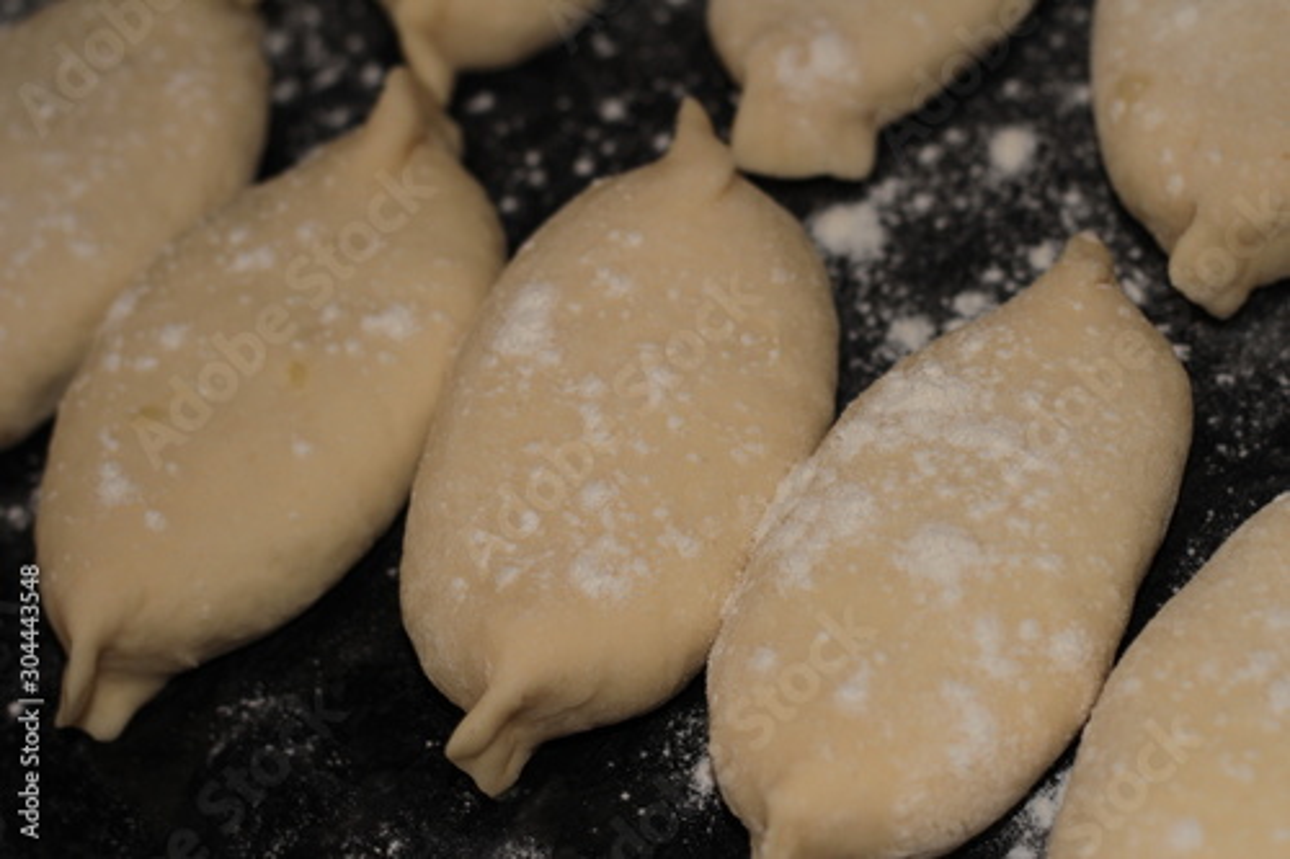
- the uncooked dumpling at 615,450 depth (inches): 15
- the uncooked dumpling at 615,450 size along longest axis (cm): 10
